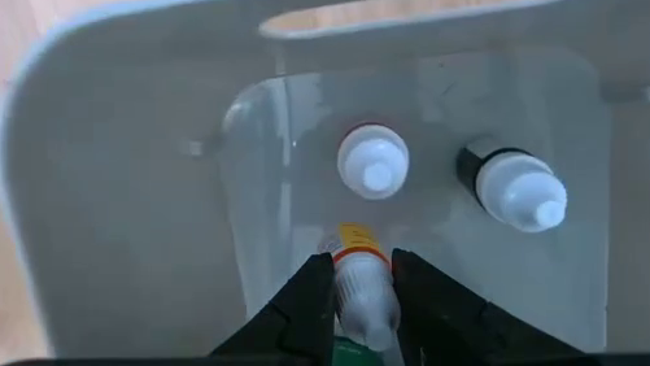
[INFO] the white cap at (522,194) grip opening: 0.9 inches
